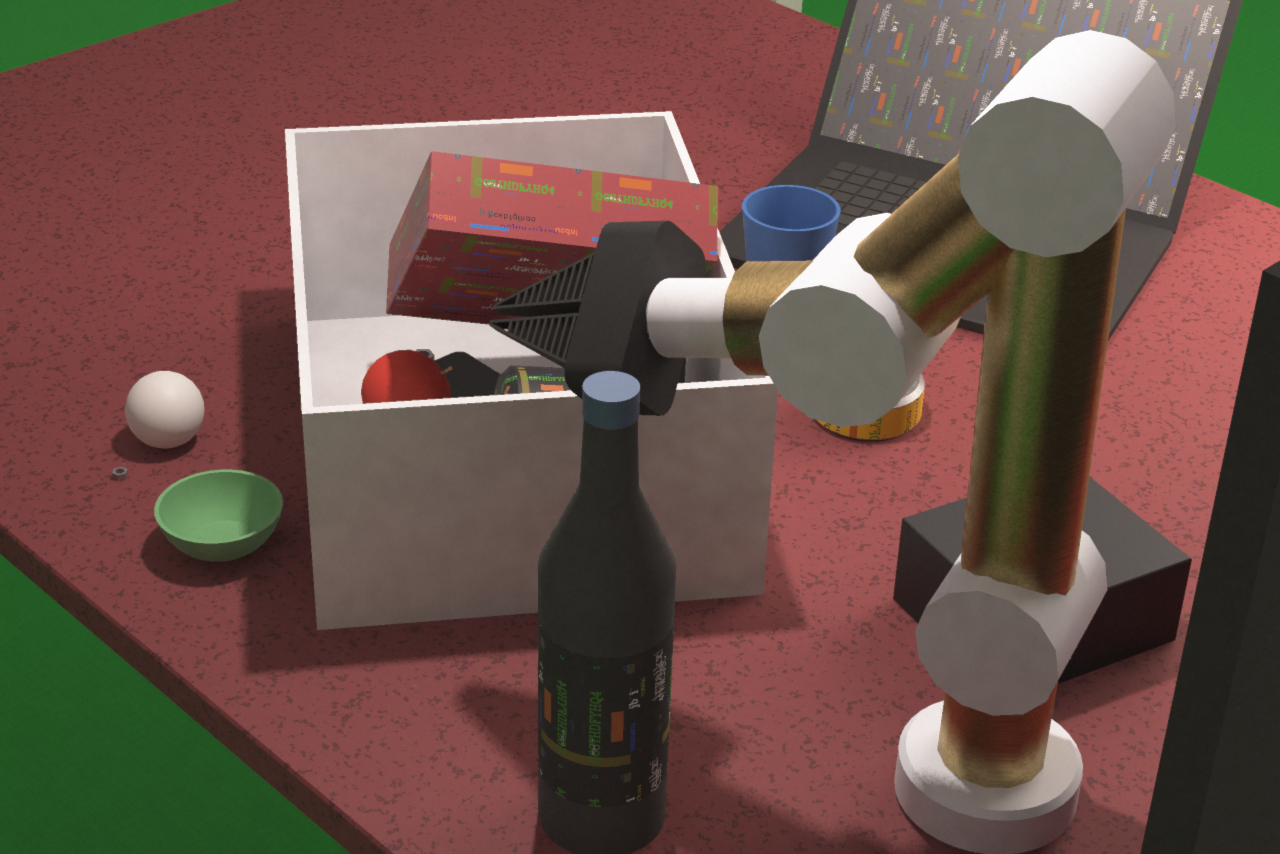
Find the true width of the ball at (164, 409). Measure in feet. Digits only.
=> 0.2
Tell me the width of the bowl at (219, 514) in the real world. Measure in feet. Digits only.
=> 0.3
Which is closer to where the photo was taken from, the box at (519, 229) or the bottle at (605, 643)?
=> bottle
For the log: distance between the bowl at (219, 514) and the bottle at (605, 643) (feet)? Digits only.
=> 1.5
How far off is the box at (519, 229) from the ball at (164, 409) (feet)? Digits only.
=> 1.0
